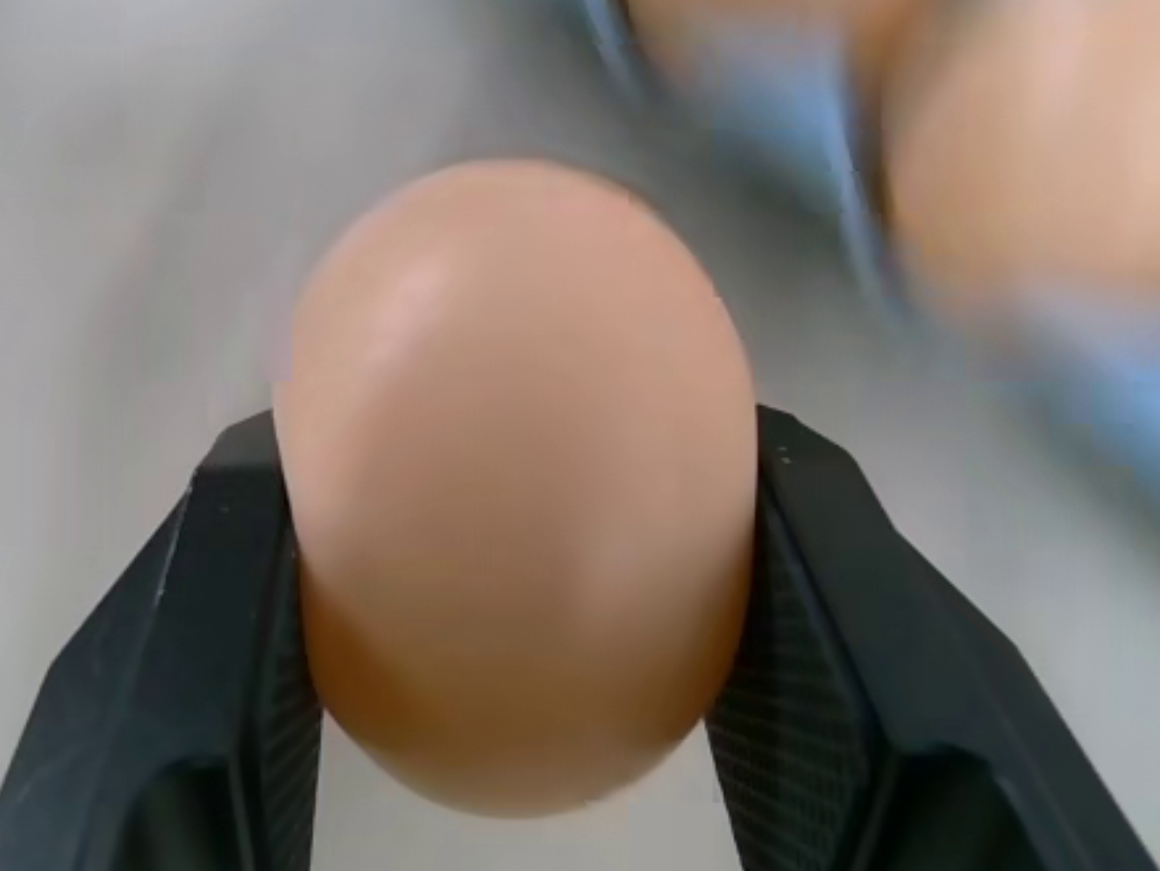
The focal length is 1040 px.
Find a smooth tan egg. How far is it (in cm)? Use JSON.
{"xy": [516, 417], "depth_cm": 6.5}
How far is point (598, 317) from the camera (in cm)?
6.8
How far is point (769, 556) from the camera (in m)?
0.070
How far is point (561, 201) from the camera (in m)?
0.072
